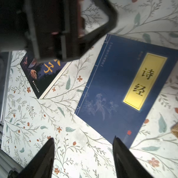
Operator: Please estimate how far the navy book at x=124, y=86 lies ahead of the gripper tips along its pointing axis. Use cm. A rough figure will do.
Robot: 12 cm forward.
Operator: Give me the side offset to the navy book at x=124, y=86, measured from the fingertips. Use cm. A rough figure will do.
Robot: From here, 8 cm to the right.
